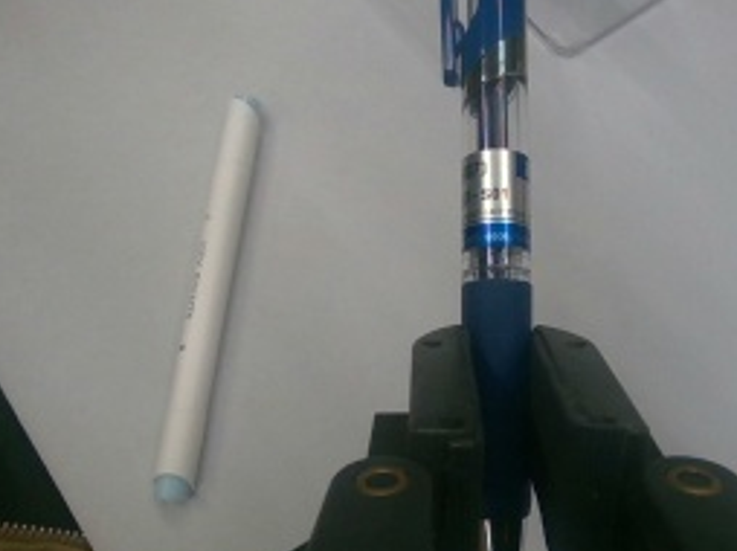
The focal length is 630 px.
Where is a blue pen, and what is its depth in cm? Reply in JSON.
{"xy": [483, 42], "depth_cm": 8.8}
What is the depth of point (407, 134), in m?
0.24
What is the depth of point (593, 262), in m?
0.23
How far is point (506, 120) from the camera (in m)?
0.09
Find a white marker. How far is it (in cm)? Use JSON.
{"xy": [178, 456], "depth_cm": 19.9}
